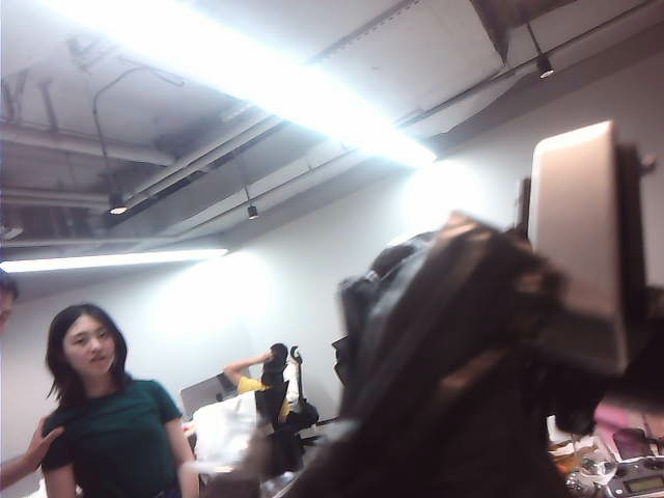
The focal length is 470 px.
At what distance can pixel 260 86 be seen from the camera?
2567 millimetres

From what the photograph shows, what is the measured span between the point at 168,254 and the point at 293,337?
1.680m

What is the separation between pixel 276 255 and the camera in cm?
543.9

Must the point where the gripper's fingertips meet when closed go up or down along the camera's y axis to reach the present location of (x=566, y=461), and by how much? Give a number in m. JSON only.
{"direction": "down", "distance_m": 0.466}

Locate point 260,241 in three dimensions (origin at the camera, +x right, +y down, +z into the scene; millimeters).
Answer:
(-943, -109, 5551)

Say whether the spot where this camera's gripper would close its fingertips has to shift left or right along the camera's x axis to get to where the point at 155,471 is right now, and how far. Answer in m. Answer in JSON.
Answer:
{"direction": "left", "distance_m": 0.568}

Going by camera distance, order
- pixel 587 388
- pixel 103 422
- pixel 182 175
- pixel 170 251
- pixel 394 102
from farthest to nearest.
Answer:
pixel 170 251
pixel 182 175
pixel 394 102
pixel 103 422
pixel 587 388

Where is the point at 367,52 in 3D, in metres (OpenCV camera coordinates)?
(0.163, -1.191, 2.841)

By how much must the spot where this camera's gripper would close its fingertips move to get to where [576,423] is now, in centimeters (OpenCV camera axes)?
(10.3, 3.1, 9.4)

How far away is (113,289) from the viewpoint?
5230 millimetres

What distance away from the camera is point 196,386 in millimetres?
4773

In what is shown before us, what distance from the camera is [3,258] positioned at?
4126 mm

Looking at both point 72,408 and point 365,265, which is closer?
point 72,408

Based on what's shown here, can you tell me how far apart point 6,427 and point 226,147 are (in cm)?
310.3

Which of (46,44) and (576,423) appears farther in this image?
(46,44)

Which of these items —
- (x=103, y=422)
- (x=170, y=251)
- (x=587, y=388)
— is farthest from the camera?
(x=170, y=251)

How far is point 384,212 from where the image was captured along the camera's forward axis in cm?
482.4

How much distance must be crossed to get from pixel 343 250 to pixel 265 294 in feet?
3.740

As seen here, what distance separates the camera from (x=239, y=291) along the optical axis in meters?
5.655

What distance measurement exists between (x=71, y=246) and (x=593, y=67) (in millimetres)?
5001

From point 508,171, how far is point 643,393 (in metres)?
4.376

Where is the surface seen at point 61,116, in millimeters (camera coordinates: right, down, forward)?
(-2166, -1039, 3674)

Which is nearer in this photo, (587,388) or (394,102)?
(587,388)

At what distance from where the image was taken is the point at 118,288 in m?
5.254

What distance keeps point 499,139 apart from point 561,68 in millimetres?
737

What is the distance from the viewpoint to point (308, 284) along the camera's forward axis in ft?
17.100

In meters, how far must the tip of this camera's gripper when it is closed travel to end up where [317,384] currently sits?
5.179
